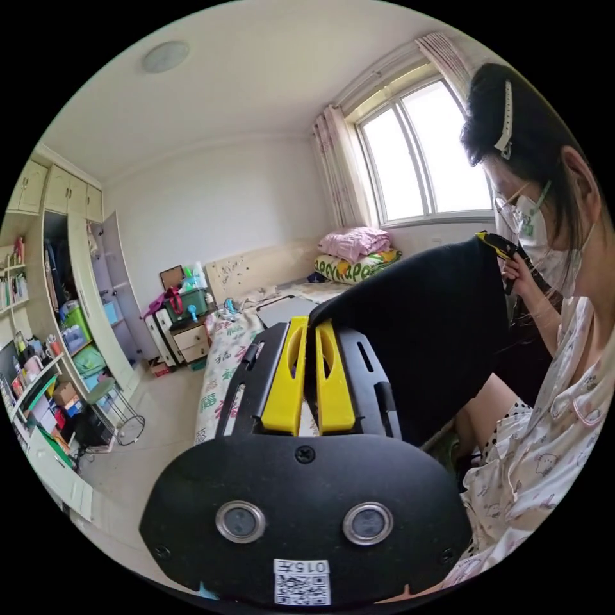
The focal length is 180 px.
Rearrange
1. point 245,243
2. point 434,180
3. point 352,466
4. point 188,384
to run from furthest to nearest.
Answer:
point 245,243
point 188,384
point 434,180
point 352,466

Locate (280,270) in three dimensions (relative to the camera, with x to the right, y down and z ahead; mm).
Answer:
(-476, -664, 2698)

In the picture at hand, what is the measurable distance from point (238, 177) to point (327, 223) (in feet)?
5.371

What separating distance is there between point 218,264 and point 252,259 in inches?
19.89

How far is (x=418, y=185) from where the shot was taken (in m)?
1.536

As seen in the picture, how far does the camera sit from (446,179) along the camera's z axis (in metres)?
1.222

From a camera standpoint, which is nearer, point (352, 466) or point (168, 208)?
point (352, 466)

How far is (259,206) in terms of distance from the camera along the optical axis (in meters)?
2.362

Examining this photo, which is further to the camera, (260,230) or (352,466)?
(260,230)

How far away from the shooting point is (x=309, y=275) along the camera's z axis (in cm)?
270.5

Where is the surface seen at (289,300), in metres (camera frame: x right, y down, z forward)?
(-0.241, -0.149, 1.960)

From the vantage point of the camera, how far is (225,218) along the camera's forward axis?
2.228 metres

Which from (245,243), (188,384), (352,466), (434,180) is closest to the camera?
(352,466)

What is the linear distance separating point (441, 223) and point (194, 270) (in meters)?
3.048

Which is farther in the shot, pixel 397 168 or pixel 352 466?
pixel 397 168

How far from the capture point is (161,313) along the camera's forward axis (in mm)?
1814

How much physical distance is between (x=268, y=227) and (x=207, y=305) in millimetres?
1456

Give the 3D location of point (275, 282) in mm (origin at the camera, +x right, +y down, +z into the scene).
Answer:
(-552, -483, 2692)

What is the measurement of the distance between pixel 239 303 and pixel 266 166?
7.176 ft

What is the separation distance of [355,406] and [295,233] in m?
2.921

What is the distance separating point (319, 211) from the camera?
2.715 m

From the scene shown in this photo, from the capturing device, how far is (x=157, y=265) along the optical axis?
1.971 m

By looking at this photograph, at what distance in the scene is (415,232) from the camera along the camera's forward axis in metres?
1.672
